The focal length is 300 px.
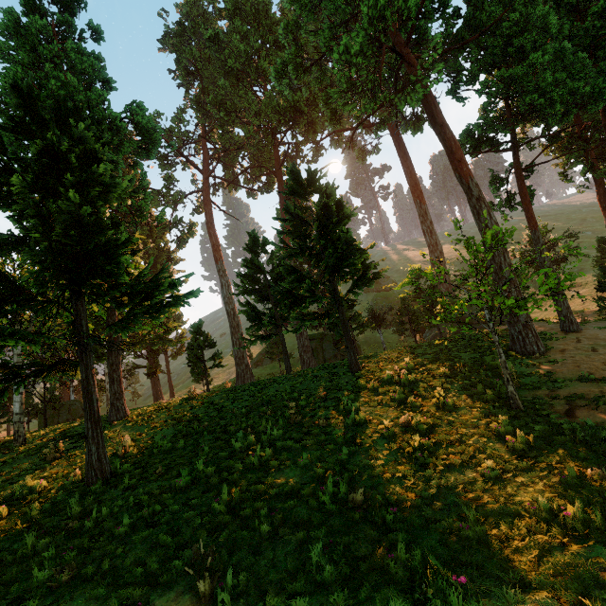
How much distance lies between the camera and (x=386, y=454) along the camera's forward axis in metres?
7.75

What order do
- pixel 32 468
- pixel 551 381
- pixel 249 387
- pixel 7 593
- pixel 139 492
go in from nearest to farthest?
pixel 7 593 < pixel 139 492 < pixel 551 381 < pixel 32 468 < pixel 249 387

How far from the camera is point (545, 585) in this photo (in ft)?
11.9

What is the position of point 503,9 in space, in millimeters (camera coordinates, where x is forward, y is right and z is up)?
(17438, 11525, 16865)

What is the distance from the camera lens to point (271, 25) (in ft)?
111

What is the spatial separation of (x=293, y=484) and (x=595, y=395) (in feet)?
28.8

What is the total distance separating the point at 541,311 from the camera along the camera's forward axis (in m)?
33.2

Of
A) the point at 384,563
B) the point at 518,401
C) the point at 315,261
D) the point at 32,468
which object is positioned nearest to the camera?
the point at 384,563

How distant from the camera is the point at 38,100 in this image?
10.7 metres

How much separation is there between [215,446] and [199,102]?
38.7 metres

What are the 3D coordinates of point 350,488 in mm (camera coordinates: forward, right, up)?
(6781, 1070, -4143)

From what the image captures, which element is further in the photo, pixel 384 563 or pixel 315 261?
pixel 315 261

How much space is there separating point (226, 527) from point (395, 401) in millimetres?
6777

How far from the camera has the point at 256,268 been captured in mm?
22812

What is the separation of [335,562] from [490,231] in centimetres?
846

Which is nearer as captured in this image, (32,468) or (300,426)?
(300,426)

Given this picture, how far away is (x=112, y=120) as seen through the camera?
567 inches

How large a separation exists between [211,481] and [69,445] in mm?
9196

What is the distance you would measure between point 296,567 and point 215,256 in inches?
1248

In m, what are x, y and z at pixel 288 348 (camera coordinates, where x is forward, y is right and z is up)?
(49.09, -2.38, -7.44)

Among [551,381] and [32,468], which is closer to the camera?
[551,381]

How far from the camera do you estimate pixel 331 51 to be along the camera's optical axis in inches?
763

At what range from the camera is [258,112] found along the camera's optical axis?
3234cm
